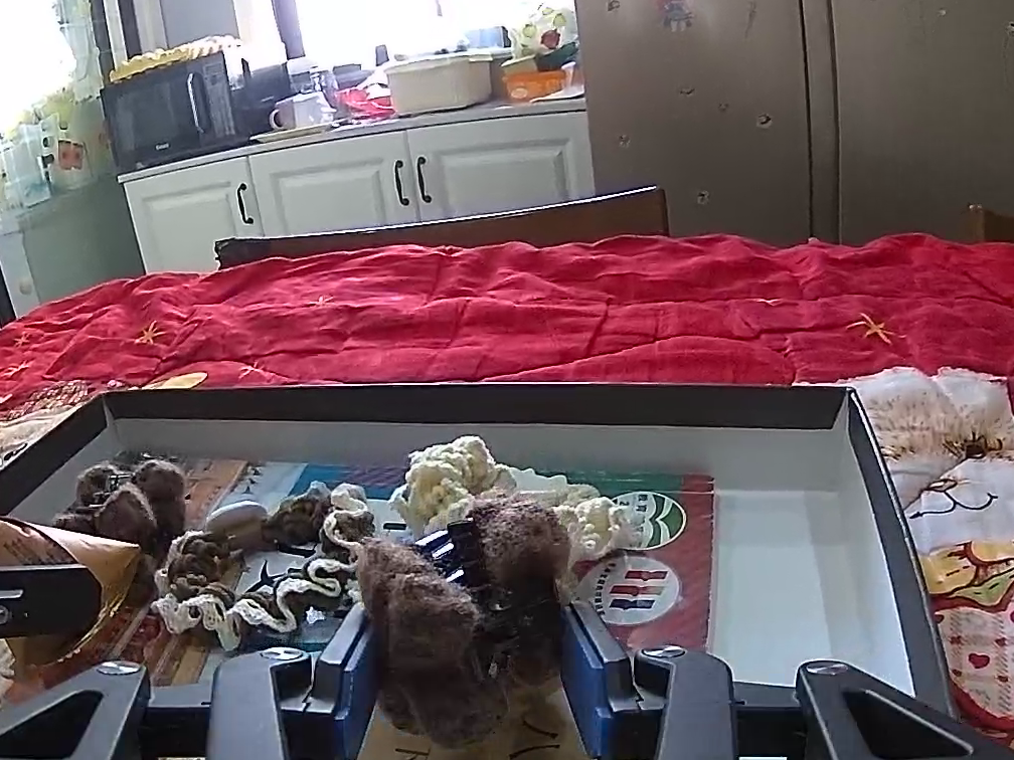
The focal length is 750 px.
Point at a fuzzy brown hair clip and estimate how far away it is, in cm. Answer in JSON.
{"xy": [465, 646], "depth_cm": 12.4}
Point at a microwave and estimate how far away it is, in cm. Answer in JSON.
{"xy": [174, 111], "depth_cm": 178.5}
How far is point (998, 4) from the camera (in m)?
0.890
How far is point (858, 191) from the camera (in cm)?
113.5
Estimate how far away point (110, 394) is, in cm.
31.9
